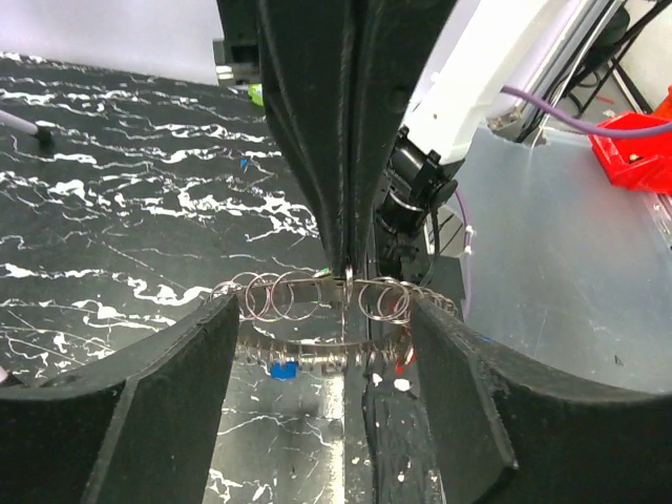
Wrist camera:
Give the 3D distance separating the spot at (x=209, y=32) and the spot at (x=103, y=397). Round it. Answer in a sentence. Going straight from the spot at (x=209, y=32) to the spot at (x=103, y=397) covers 69 cm.
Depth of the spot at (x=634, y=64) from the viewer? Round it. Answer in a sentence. The camera sees the spot at (x=634, y=64) at a depth of 230 cm.
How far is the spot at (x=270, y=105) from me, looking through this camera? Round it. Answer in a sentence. In camera coordinates, the spot at (x=270, y=105) has a depth of 16 cm.
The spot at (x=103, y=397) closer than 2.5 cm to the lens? No
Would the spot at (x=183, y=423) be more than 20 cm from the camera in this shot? No
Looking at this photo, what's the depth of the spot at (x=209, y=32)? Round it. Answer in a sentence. From the viewpoint of this photo, the spot at (x=209, y=32) is 63 cm away.
